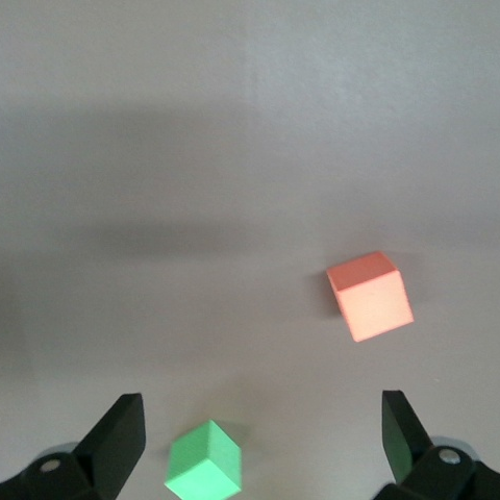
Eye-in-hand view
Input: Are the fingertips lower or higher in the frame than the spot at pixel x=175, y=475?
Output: In the frame, the fingertips appear higher than the spot at pixel x=175, y=475.
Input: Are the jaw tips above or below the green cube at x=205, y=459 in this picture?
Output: The jaw tips appear above the green cube at x=205, y=459 in the picture.
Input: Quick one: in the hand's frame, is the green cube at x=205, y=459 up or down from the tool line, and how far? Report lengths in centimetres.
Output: Shift 19.8 centimetres down.
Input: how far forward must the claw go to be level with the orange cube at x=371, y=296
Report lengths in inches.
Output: 8.8 inches more.
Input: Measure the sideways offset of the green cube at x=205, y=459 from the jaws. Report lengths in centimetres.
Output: I'd say 7.9 centimetres to the left.
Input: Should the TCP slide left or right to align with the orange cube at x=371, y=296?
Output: Right, no doubt.
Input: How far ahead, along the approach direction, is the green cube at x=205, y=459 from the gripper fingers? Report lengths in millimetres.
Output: Around 253 millimetres forward.
